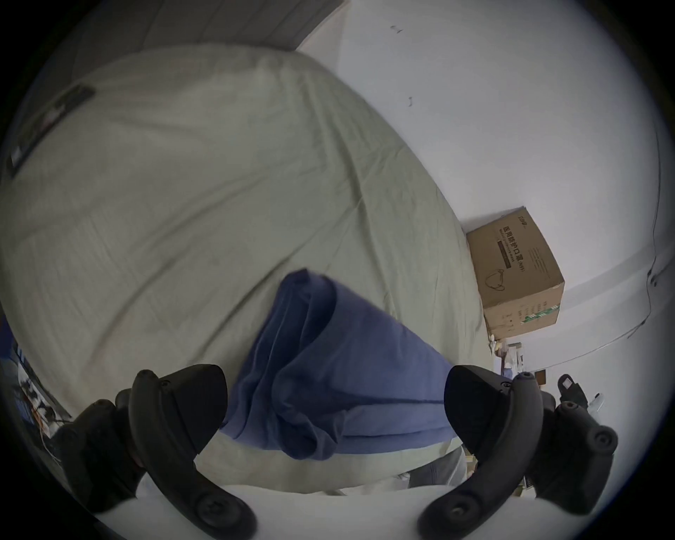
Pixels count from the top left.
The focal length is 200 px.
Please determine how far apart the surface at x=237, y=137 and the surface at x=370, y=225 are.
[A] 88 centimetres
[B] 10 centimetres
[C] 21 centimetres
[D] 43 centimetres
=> C
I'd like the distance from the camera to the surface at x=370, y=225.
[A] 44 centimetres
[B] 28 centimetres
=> B
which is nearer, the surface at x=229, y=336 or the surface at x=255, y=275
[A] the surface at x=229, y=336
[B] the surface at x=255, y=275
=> A
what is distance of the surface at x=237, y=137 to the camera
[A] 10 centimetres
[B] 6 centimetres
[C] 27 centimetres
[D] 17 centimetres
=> D
